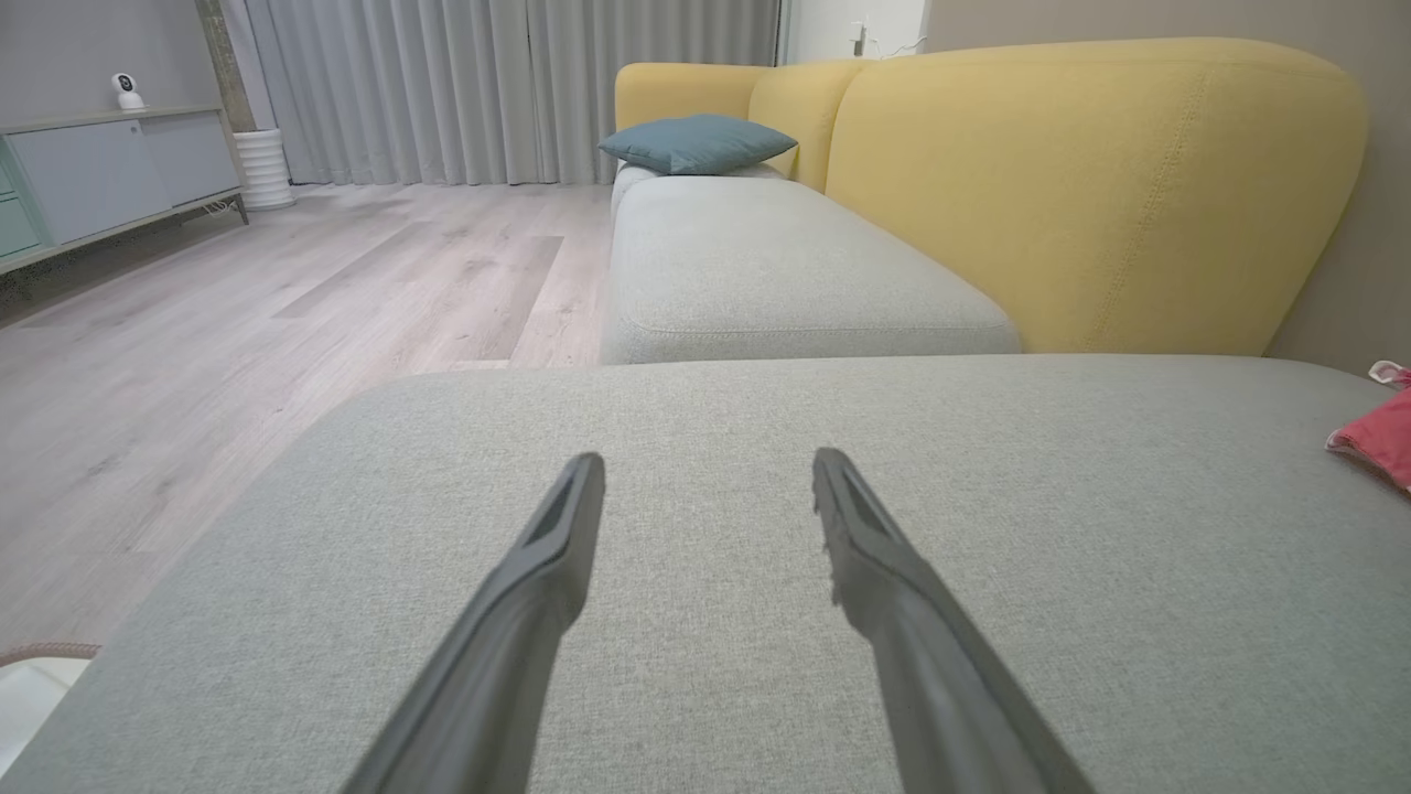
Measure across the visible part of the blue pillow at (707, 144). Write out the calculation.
Real size ≈ 65.1 cm
Edges: (600, 144), (796, 144)
Size in the image = 796 - 600 = 196 px
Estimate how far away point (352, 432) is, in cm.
40.1
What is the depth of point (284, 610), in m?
0.258
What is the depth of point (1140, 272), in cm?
62.7
